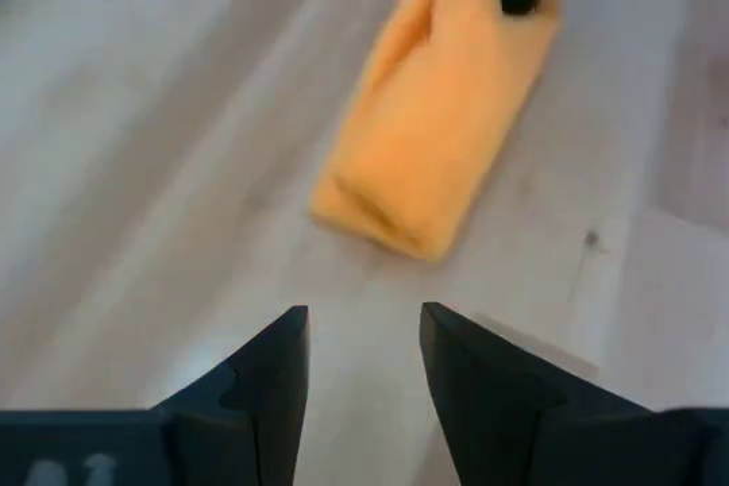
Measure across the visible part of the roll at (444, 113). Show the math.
Physical size ≈ 6.6 cm
Opposite edges: (362, 79), (505, 138)
Size in the image = sqrt((505 - 362)^2 + (138 - 79)^2) = 155 px
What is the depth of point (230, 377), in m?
0.07
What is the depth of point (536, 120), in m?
0.20
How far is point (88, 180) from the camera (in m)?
0.20
